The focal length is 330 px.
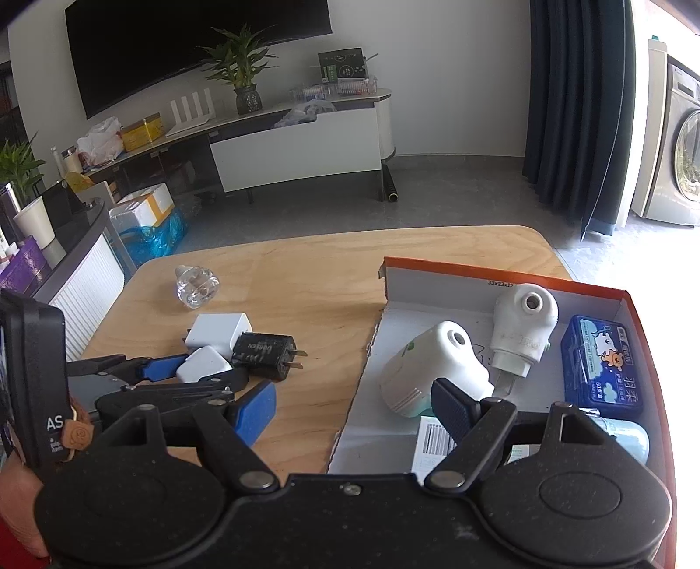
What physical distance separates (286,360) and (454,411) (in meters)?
0.17

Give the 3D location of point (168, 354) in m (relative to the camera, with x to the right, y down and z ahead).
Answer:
(-0.181, 0.046, 0.284)

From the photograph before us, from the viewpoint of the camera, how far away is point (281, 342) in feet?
0.82

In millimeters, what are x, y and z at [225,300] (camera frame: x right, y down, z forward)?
(-134, -8, 331)

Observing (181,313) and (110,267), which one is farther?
(110,267)

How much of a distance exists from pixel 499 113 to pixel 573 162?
500mm

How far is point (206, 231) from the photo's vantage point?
127.7 cm

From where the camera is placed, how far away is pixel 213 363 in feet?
0.77

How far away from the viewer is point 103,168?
41.19 inches

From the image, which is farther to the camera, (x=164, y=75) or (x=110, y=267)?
(x=164, y=75)

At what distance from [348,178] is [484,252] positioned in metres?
1.24

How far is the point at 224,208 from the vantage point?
140.2cm

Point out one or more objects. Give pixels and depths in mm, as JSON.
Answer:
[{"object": "orange-rimmed box", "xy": [503, 274], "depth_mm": 240}, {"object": "blue pack", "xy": [602, 368], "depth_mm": 176}]

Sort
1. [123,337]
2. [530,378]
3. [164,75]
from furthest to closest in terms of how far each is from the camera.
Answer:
[164,75] → [123,337] → [530,378]

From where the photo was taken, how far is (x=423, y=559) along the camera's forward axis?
3.7 centimetres

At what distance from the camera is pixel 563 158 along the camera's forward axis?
923 mm

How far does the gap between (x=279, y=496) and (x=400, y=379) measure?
0.15 m

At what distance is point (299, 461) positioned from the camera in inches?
7.87
